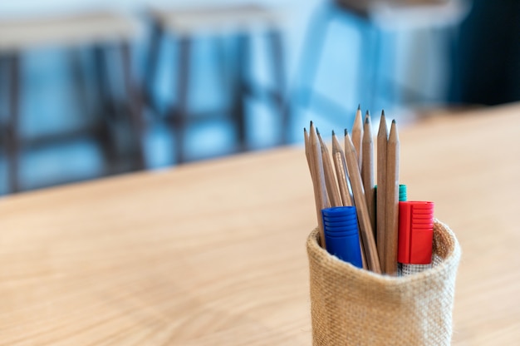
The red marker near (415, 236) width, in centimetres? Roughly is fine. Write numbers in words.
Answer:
two centimetres
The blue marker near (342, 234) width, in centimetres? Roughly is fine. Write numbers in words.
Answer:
two centimetres
